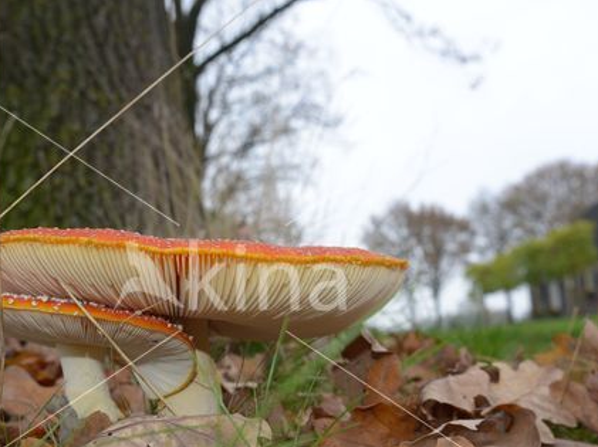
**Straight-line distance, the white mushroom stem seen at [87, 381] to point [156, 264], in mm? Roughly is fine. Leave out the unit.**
79

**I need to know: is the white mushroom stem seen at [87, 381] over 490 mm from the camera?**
No

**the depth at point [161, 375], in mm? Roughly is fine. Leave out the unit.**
337

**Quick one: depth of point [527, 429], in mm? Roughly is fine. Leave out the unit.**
316

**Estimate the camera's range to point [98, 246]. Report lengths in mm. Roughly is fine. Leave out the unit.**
272

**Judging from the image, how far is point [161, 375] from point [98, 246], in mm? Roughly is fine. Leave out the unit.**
86

